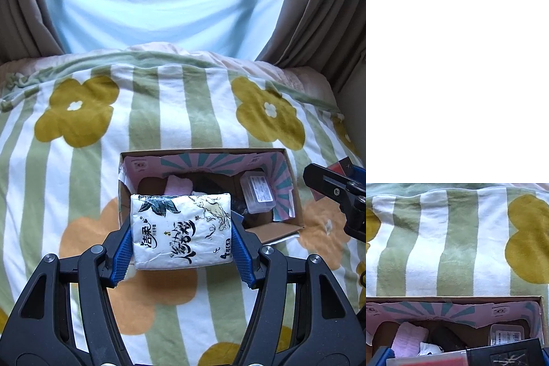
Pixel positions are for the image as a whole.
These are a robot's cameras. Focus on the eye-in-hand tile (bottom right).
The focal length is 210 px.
Operator: Which one is closer up, the black cap located at (505, 364) or the pink sock located at (411, 339)?
Robot: black cap
Operator: Which one is closer up, pixel (502, 273) or pixel (385, 207)?
Robot: pixel (502, 273)
Operator: Which one is closer up, pixel (460, 213) or pixel (443, 351)?
Robot: pixel (443, 351)
Operator: Which one is closer up, pixel (378, 317) or pixel (520, 332)?
Robot: pixel (520, 332)
Operator: How far is pixel (545, 266) from me, looking through this camera in inches? Digits only.
Robot: 15.3
Operator: Straight-line distance, the pink sock located at (411, 339) to the black cap located at (505, 364) in inches? Digits only.
Robot: 10.9
Operator: In the actual world, pixel (460, 213) is how far from pixel (443, 351) in inches? Digits only.
Robot: 12.7
